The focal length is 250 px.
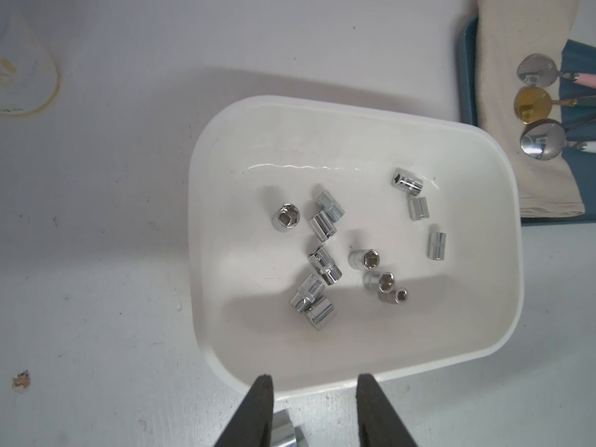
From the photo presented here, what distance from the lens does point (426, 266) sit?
253mm

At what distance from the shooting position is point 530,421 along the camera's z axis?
27.1cm

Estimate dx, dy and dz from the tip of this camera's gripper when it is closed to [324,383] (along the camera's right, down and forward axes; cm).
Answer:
(1.5, 3.5, 5.3)

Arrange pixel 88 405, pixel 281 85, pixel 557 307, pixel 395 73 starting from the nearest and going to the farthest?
1. pixel 88 405
2. pixel 281 85
3. pixel 395 73
4. pixel 557 307

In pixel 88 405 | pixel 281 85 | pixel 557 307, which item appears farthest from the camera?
pixel 557 307

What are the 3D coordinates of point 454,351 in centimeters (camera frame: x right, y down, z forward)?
(11.5, 8.8, 18.0)

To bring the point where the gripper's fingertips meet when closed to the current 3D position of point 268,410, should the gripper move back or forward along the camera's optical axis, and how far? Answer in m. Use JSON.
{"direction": "back", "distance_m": 0.017}

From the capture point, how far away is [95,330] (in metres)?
0.170

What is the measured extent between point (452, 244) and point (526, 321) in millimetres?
138

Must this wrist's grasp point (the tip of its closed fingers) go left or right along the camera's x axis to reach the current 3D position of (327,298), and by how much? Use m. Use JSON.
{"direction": "right", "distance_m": 0.027}

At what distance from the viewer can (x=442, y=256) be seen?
0.814 ft

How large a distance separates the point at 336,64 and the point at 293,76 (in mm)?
47

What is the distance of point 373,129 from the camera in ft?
0.627

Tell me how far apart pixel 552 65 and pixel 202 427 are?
484 mm

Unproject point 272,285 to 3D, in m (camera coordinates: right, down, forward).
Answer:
(-0.021, 0.050, 0.208)

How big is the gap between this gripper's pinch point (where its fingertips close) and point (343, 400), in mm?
155

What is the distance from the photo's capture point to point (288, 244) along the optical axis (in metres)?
0.215

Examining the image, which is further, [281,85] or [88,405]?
[281,85]

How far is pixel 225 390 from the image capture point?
189mm

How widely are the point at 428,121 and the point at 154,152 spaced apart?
20.7cm

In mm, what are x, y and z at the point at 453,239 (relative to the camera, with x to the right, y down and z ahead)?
(158, 15, 254)

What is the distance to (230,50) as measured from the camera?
0.714ft

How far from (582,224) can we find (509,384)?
0.670 ft

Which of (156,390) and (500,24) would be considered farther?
(500,24)

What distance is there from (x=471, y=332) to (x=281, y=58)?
271 millimetres

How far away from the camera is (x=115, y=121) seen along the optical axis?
0.613 feet

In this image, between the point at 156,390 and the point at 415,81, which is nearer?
the point at 156,390
